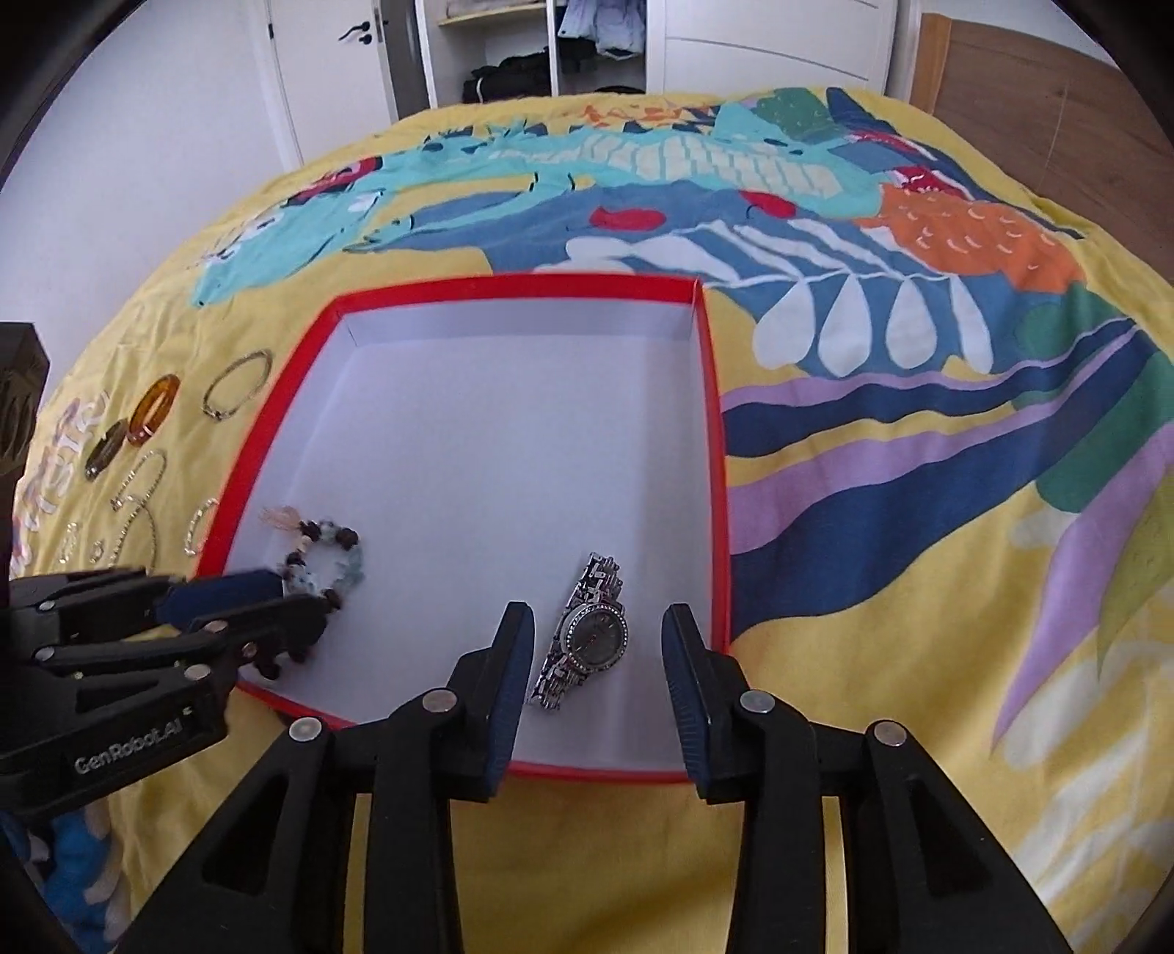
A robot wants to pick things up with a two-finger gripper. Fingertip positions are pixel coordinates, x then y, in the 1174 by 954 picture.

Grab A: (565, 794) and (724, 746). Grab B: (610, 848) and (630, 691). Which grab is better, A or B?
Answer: B

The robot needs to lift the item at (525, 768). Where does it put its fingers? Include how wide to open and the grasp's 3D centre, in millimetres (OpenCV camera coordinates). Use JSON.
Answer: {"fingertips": [[599, 809], [604, 731]], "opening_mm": 26, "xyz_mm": [1, 83, 121]}

